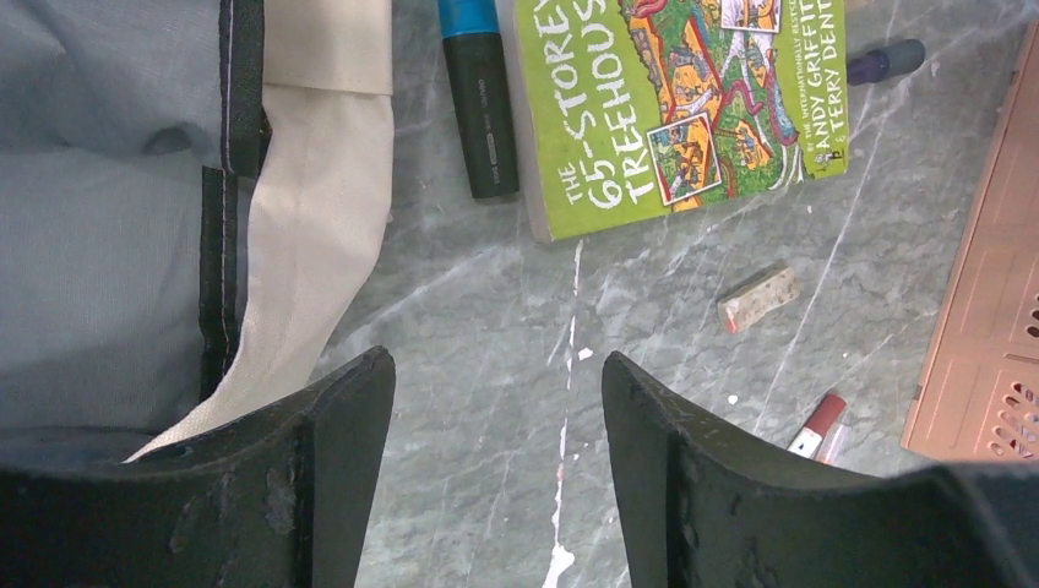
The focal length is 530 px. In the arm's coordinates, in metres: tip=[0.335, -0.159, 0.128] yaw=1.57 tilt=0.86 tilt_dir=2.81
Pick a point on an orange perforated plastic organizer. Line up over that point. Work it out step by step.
Orange perforated plastic organizer: at (972, 422)
Where the gripper would land: (420, 310)
Gap right in the image ≈ 0.371 m
Gap up in the image ≈ -0.083 m
Image right, in the arm's axes = (cos(yaw), sin(yaw)) = (cos(1.57), sin(1.57)) = (0.001, 1.000)
Image up, in the arm's axes = (-sin(yaw), cos(yaw)) = (-1.000, 0.001)
Move = gap right * image right + gap up * image up = 0.371 * (0.001, 1.000) + (-0.083) * (-1.000, 0.001) = (0.083, 0.371) m
Target = tip + move = (0.335, -0.159) + (0.083, 0.371) = (0.418, 0.212) m
Distance to move = sqrt(0.083^2 + 0.371^2) = 0.380 m
Lined up before moving (within 0.02 m)? 0.380 >= 0.02, so no
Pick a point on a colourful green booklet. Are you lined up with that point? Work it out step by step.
Colourful green booklet: at (683, 91)
Where the gripper would land: (420, 310)
Gap right in the image ≈ 0.127 m
Gap up in the image ≈ 0.111 m
Image right, in the arm's axes = (cos(yaw), sin(yaw)) = (cos(1.57), sin(1.57)) = (0.001, 1.000)
Image up, in the arm's axes = (-sin(yaw), cos(yaw)) = (-1.000, 0.001)
Move = gap right * image right + gap up * image up = 0.127 * (0.001, 1.000) + 0.111 * (-1.000, 0.001) = (-0.111, 0.127) m
Target = tip + move = (0.335, -0.159) + (-0.111, 0.127) = (0.224, -0.032) m
Distance to move = sqrt((-0.111)^2 + 0.127^2) = 0.169 m
Lined up (within 0.02 m)? 0.169 >= 0.02, so no
